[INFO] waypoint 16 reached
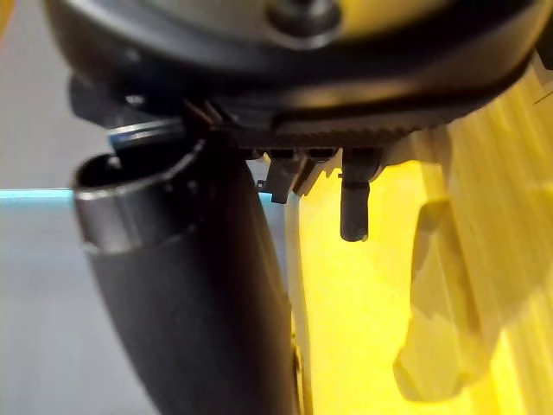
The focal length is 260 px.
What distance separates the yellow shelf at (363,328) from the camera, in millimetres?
164 mm
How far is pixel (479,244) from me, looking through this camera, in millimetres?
94 mm
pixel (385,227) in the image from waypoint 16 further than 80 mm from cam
yes
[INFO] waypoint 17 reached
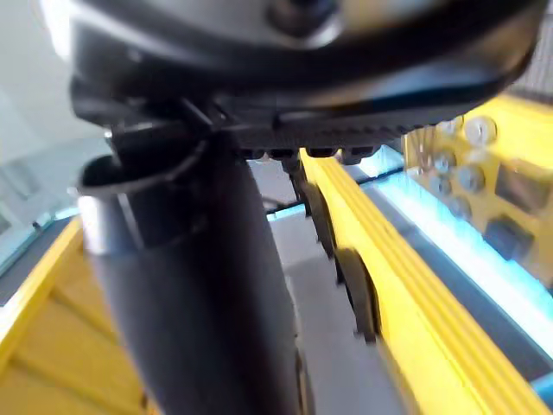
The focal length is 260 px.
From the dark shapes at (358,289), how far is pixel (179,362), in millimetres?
445 mm
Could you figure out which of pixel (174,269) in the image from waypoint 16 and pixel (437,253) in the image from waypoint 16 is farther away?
pixel (437,253) in the image from waypoint 16
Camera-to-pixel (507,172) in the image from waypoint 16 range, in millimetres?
91 mm
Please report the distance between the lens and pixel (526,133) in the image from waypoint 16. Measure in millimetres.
88 mm
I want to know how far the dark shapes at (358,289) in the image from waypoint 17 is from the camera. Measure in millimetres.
458 mm
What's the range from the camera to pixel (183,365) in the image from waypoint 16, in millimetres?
54 mm
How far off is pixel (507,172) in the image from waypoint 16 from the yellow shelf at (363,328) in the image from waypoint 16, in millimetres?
116 mm
